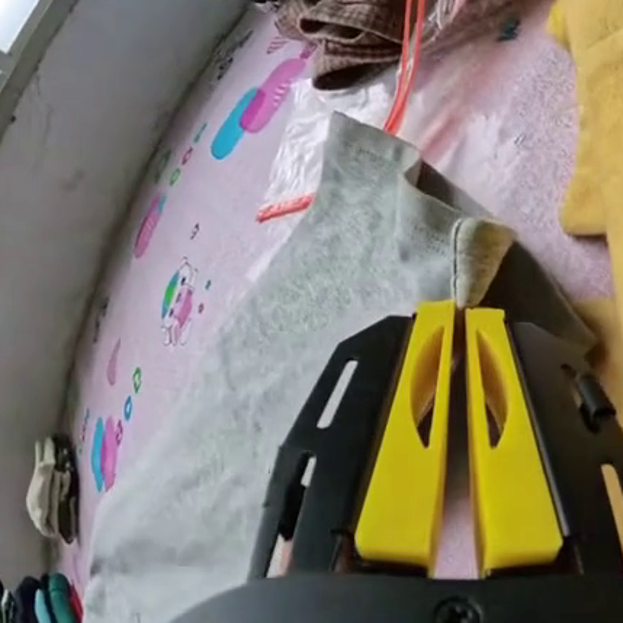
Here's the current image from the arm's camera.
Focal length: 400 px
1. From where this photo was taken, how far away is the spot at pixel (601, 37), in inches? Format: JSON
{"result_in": 5.3}
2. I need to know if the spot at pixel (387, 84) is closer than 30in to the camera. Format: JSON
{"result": true}
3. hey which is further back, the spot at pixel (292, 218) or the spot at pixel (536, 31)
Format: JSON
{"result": "spot at pixel (292, 218)"}
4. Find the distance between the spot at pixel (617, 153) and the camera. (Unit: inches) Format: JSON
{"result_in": 5.1}
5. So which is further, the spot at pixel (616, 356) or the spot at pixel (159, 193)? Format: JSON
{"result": "spot at pixel (159, 193)"}
